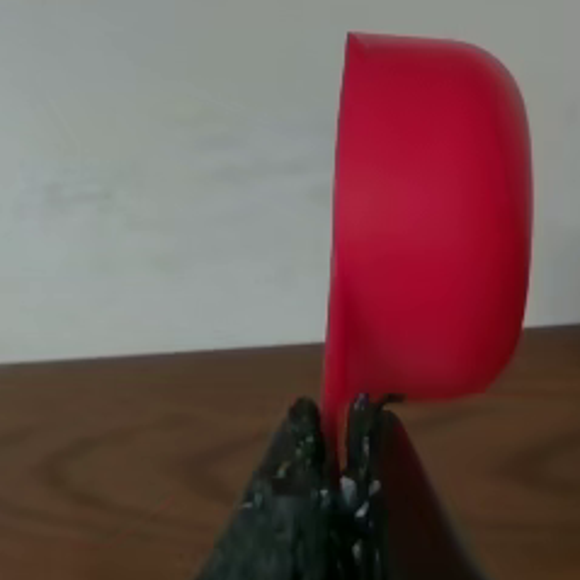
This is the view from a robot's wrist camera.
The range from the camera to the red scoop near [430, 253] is 0.09 meters.
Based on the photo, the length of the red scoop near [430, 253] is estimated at 0.05 meters.
